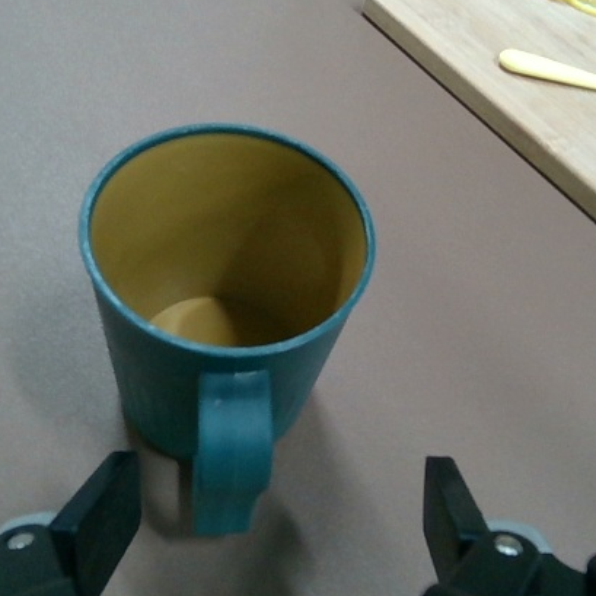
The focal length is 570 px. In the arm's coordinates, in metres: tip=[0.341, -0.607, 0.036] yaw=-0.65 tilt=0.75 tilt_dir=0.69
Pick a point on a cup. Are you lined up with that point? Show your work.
Cup: pixel (228, 239)
Where the gripper would land if lowered straight down: (263, 531)
Offset right in the image ≈ -0.022 m
Offset up in the image ≈ 0.099 m
Image right, in the arm's axes = (cos(yaw), sin(yaw)) = (cos(-0.65), sin(-0.65)) = (0.796, -0.605)
Image up, in the arm's axes = (-sin(yaw), cos(yaw)) = (0.605, 0.796)
Move = offset right × image right + offset up × image up = -0.022 × (0.796, -0.605) + 0.099 × (0.605, 0.796) = (0.042, 0.092) m
Goal = tip + move = (0.341, -0.607) + (0.042, 0.092) = (0.383, -0.515) m
Distance to move = √(0.042² + 0.092²) = 0.101 m
Lined up (within 0.02 m)? 0.101 ≥ 0.02, so no
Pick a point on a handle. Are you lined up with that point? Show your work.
Handle: pixel (233, 418)
Where the gripper would land if lowered straight down: (263, 531)
Offset right in the image ≈ -0.017 m
Offset up in the image ≈ 0.006 m
Image right, in the arm's axes = (cos(yaw), sin(yaw)) = (cos(-0.65), sin(-0.65)) = (0.796, -0.605)
Image up, in the arm's axes = (-sin(yaw), cos(yaw)) = (0.605, 0.796)
Move = offset right × image right + offset up × image up = -0.017 × (0.796, -0.605) + 0.006 × (0.605, 0.796) = (-0.010, 0.015) m
Goal = tip + move = (0.341, -0.607) + (-0.010, 0.015) = (0.331, -0.592) m
Distance to move = √((-0.010)² + 0.015²) = 0.018 m
Lined up (within 0.02 m)? 0.018 < 0.02, so yes
